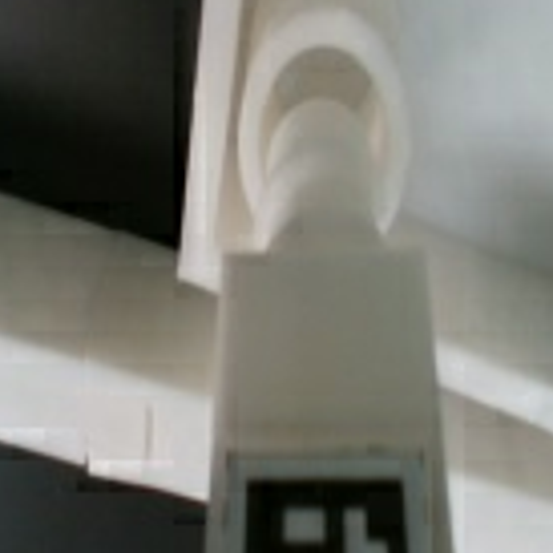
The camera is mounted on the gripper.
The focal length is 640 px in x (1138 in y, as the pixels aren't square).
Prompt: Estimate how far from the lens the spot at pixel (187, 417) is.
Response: 0.154 m

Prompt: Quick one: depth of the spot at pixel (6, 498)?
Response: 0.216 m

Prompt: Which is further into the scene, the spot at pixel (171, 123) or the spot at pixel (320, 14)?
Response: the spot at pixel (171, 123)

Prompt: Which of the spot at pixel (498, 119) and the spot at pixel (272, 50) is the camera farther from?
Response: the spot at pixel (498, 119)

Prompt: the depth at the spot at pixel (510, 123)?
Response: 0.150 m

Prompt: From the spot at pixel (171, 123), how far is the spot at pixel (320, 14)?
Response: 0.055 m

